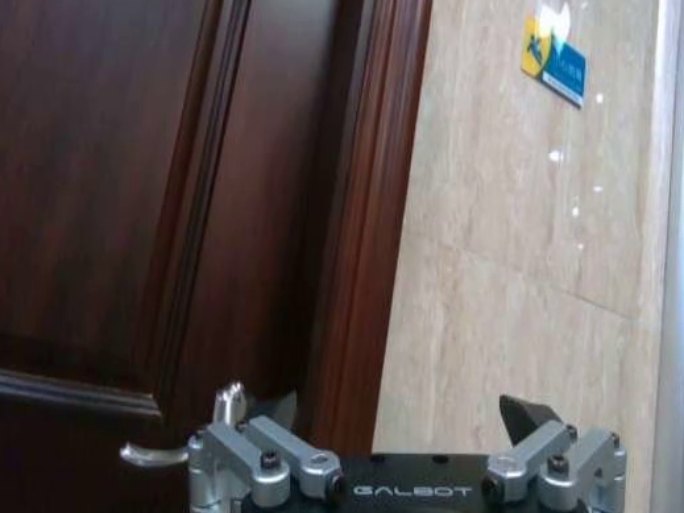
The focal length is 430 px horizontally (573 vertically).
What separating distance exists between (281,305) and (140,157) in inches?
7.53

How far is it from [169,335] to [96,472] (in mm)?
116

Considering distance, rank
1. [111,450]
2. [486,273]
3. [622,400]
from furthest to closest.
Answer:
[622,400] → [486,273] → [111,450]

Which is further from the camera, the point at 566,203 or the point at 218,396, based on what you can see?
the point at 566,203

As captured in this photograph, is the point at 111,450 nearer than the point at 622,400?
Yes

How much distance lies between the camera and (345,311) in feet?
1.405

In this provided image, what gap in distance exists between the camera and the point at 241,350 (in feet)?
1.621

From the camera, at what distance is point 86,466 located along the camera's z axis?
0.435 meters

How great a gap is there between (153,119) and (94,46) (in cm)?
7.6

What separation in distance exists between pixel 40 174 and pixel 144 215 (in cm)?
9.4

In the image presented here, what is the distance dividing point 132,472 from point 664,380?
0.704 meters

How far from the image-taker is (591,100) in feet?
1.946

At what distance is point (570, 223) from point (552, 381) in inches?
6.37

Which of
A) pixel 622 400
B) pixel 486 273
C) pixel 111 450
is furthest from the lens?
pixel 622 400

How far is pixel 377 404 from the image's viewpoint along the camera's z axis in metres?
0.425

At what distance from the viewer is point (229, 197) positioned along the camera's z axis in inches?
19.82

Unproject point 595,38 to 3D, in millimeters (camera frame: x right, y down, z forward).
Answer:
(371, -240, 605)

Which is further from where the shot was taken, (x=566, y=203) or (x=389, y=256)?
(x=566, y=203)

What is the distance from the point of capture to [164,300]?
473 mm

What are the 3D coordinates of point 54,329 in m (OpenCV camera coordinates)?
(-0.277, 0.053, 0.439)

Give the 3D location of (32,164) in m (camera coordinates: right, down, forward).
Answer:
(-0.300, -0.067, 0.443)

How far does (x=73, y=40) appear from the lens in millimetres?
463

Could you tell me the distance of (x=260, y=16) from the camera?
531mm
